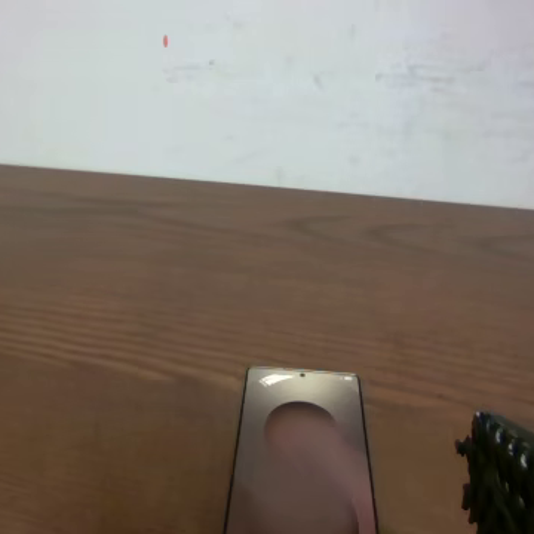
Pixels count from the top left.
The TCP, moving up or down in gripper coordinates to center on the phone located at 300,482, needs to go 156 millimetres down.
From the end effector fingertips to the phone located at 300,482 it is 200 millimetres.
